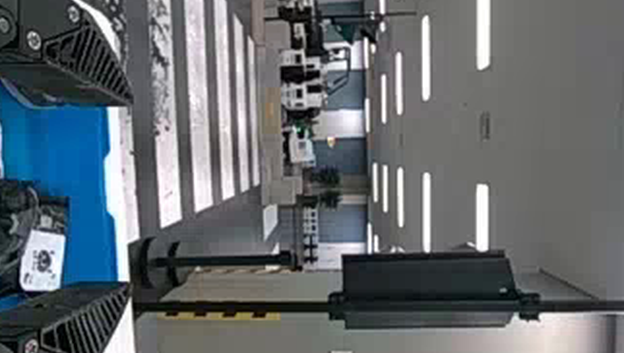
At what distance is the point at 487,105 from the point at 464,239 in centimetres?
161.0

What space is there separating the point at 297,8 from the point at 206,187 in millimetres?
5886

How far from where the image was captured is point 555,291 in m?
2.790

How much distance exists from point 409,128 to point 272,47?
3039mm

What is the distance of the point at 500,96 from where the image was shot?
13.394ft

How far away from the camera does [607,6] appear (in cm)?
256.3

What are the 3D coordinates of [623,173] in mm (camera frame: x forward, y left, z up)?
(2421, -1677, 12)

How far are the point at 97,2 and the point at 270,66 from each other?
230.06 inches

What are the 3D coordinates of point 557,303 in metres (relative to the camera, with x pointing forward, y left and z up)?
(1.738, -0.974, -0.510)

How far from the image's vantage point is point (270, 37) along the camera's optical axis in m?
7.062

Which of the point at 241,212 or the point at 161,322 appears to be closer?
the point at 161,322

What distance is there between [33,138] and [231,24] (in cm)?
496.4

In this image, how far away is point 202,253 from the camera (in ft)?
11.903

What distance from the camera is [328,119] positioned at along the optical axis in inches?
462.35

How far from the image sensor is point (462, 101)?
517.8 cm

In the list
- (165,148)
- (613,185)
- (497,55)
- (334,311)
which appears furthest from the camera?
(497,55)

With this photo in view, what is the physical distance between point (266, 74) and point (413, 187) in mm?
3377

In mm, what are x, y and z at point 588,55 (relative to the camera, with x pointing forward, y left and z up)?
(2736, -1673, 736)

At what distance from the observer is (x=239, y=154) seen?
530.2cm

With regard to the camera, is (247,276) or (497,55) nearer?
(247,276)

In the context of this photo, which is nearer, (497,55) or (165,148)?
(165,148)

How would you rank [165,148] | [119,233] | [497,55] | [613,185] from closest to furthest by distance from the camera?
[119,233], [613,185], [165,148], [497,55]

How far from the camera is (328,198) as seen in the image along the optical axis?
38.597 ft
